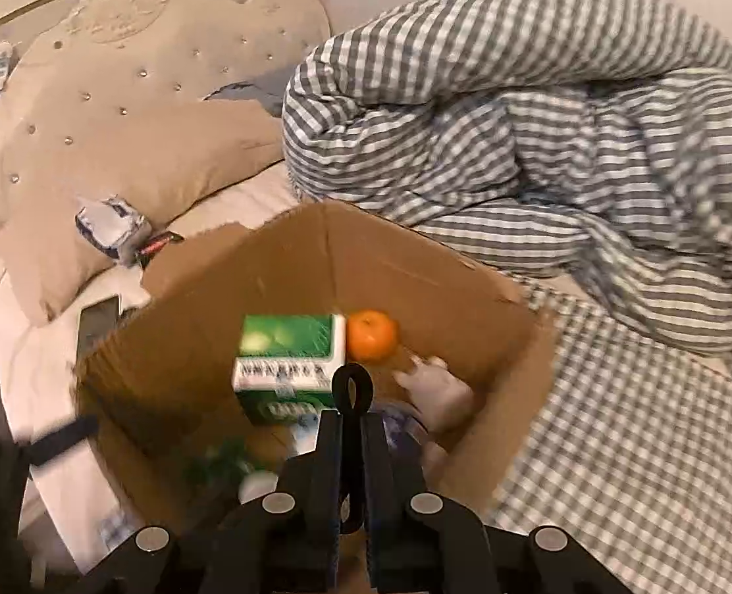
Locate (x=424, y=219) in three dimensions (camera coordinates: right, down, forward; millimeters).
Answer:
(76, -100, 513)

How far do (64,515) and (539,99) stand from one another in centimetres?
69.5

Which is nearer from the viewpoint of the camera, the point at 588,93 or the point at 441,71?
the point at 441,71

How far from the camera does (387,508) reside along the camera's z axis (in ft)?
0.243

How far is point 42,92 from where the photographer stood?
691mm

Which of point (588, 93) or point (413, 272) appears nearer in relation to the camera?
point (413, 272)

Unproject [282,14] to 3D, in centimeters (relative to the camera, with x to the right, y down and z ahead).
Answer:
(-29.1, -103.5, 119.9)

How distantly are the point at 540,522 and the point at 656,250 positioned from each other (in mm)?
343

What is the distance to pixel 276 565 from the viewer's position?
2.40 inches

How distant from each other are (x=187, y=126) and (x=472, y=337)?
29.21 inches

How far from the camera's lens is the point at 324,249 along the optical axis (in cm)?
40.8

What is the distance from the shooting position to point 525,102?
0.398 meters

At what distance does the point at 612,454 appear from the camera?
31.4 centimetres

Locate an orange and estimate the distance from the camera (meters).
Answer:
(372, 335), 0.390 meters

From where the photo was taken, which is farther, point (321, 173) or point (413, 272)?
point (321, 173)

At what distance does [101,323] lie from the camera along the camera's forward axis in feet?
1.645

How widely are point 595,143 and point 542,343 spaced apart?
293 mm

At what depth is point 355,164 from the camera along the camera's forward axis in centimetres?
43.1
